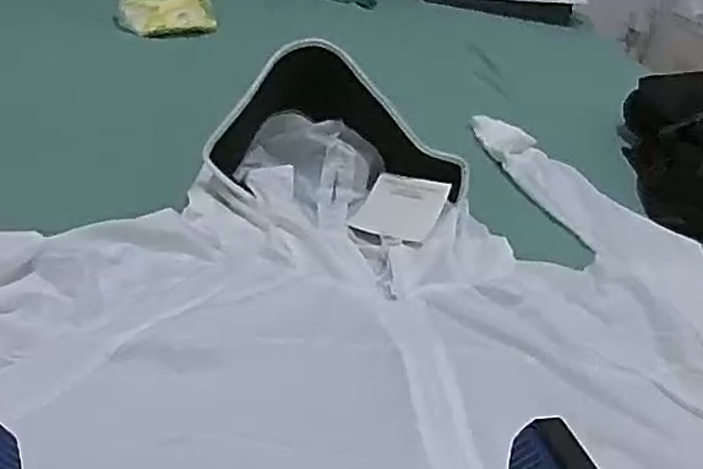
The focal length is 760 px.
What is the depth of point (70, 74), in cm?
76.4
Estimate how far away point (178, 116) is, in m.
0.707
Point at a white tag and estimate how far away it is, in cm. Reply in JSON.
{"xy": [397, 206], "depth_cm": 59.1}
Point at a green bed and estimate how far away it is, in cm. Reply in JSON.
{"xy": [54, 59], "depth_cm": 79.5}
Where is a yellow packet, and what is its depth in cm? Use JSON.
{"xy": [170, 10], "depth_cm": 92.3}
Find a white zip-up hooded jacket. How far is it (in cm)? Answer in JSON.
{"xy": [274, 402], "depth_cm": 39.4}
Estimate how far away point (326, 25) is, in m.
1.079
